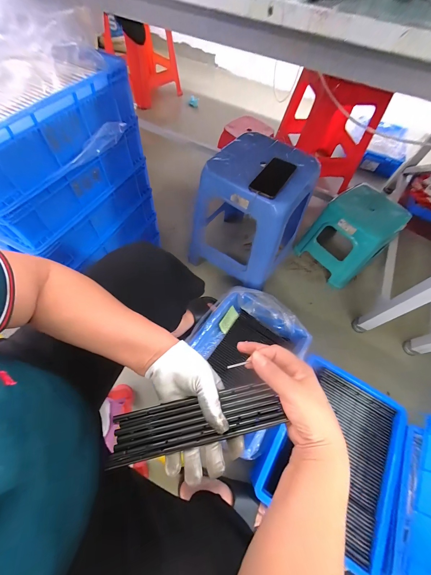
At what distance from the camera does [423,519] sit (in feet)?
1.74

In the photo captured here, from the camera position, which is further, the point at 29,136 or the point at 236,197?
the point at 236,197

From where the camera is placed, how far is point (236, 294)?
798mm

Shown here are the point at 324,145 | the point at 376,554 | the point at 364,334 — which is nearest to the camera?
the point at 376,554

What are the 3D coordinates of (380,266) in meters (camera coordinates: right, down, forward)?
(0.647, -0.084, 0.883)

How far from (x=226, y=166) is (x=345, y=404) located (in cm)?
79.8

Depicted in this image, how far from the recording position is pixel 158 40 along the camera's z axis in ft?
5.39

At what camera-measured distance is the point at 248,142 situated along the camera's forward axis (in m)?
0.68

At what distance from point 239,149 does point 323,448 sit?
2.376 ft

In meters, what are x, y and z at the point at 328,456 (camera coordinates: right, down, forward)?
(0.112, 0.167, 0.222)

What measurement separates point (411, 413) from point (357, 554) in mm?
695

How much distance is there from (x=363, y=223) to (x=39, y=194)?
0.93m

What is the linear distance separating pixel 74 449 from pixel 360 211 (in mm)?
962

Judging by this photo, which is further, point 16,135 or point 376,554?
point 376,554

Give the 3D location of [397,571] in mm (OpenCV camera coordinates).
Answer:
(412, 642, 509)

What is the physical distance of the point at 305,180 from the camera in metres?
0.62

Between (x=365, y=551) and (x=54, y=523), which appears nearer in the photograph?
(x=54, y=523)

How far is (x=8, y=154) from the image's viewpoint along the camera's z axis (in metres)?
0.37

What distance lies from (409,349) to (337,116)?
1.15m

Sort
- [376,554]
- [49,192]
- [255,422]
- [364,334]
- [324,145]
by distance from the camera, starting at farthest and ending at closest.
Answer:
[324,145] > [364,334] > [376,554] > [49,192] > [255,422]

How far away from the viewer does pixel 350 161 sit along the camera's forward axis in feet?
3.61

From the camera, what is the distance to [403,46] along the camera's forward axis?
252 mm

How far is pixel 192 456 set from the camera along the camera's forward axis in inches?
10.22
